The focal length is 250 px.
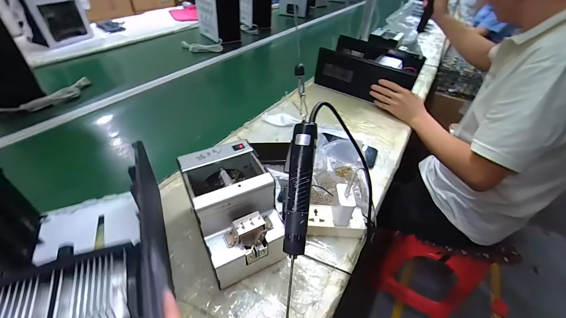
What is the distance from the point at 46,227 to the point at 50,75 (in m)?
0.920

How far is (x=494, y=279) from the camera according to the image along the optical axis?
43.30 inches

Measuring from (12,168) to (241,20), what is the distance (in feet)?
3.966

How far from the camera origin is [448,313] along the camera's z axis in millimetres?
943

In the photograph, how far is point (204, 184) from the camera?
446 mm

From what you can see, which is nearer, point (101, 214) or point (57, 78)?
point (101, 214)

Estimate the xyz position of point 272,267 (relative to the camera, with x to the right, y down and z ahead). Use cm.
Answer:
(-1.8, 18.8, 43.3)

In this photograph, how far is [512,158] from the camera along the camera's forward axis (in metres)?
0.536

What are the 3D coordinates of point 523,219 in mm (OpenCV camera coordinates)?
(666, 168, 691)

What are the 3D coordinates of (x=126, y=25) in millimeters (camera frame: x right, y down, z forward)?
(-786, -669, 1256)

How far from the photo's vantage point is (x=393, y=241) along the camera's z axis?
94.3 cm

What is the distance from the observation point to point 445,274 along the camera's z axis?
3.547 ft

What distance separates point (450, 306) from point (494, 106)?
2.603 feet

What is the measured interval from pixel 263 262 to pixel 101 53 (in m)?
1.204

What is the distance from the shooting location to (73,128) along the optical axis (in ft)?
2.558

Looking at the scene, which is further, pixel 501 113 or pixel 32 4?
pixel 32 4

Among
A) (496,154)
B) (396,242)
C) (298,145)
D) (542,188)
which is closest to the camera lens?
(298,145)

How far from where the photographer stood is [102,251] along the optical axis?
31.4 centimetres

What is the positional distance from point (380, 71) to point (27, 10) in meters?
1.249

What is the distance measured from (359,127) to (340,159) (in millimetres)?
177

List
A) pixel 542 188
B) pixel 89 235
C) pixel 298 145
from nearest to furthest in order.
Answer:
1. pixel 298 145
2. pixel 89 235
3. pixel 542 188

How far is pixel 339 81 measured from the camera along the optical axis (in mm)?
878

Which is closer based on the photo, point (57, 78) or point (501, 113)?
point (501, 113)
